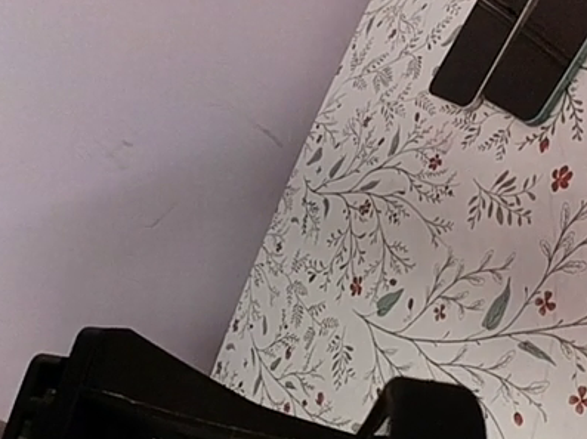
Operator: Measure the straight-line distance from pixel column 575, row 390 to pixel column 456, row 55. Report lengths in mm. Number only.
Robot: 296
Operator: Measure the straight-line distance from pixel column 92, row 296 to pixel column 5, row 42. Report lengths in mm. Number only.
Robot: 348
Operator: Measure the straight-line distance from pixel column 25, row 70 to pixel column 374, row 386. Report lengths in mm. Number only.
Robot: 534
